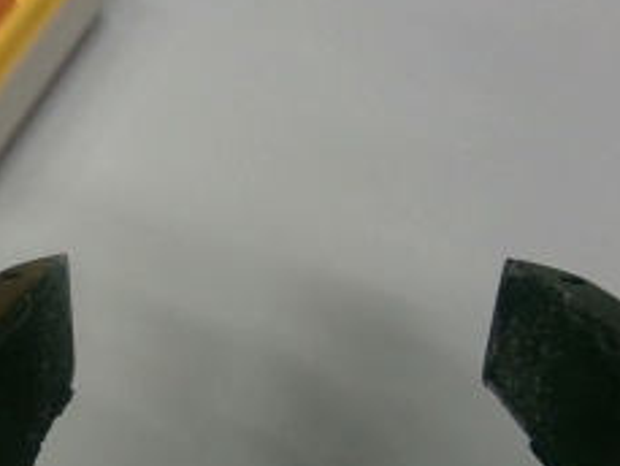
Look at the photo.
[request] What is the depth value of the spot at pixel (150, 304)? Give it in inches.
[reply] 7.0 inches.
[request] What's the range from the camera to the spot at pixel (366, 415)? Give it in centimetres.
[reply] 16.7 centimetres.
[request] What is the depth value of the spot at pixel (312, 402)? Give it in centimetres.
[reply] 16.7 centimetres.
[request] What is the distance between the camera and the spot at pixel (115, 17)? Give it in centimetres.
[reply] 24.3 centimetres.
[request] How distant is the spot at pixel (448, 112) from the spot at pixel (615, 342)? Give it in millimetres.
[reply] 163 millimetres.
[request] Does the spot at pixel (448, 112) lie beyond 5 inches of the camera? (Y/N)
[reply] Y.
